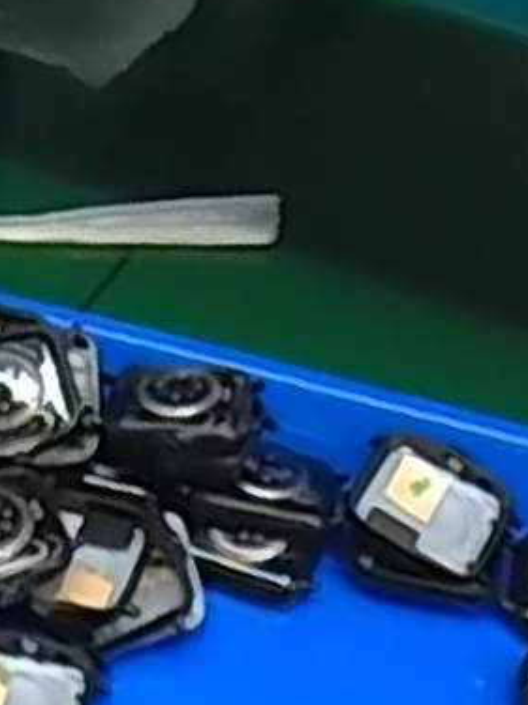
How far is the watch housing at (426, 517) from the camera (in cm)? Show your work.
Edge pixels: (342, 517), (510, 517)
Real size ≈ 5.0 cm
Size in pixels = 510 − 342 = 168 px
Focal length ≈ 1410 px
Depth = focal length × real size / size in pixels = 1410 × 5.0 / 168 = 42.0 cm
